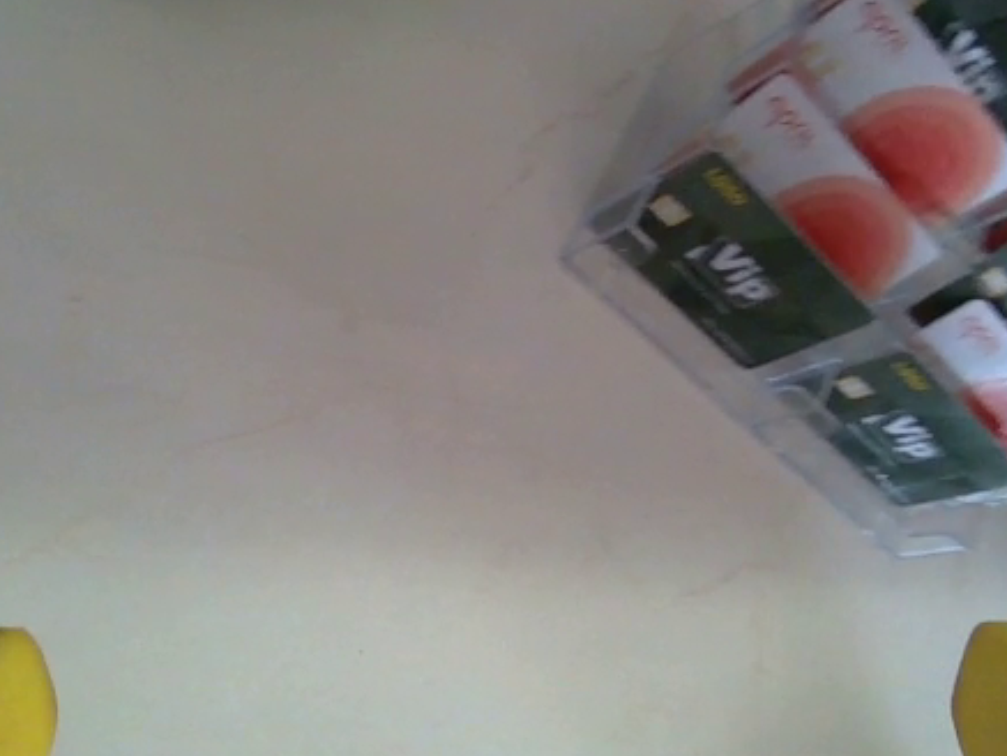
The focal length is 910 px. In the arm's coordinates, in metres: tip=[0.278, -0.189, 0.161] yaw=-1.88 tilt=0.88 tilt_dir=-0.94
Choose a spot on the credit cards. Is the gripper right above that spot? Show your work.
Credit cards: at (830, 210)
Where the gripper would land: (137, 603)
Gap right in the image ≈ 0.188 m
Gap up in the image ≈ 0.114 m
Image right, in the arm's axes = (cos(yaw), sin(yaw)) = (cos(-1.88), sin(-1.88)) = (-0.304, -0.953)
Image up, in the arm's axes = (-sin(yaw), cos(yaw)) = (0.953, -0.304)
Move = gap right × image right + gap up × image up = 0.188 × (-0.304, -0.953) + 0.114 × (0.953, -0.304) = (0.051, -0.214) m
Target = tip + move = (0.278, -0.189) + (0.051, -0.214) = (0.329, -0.403) m
Distance to move = √(0.051² + (-0.214)²) = 0.220 m
Lined up (within 0.02 m)? 0.220 ≥ 0.02, so no
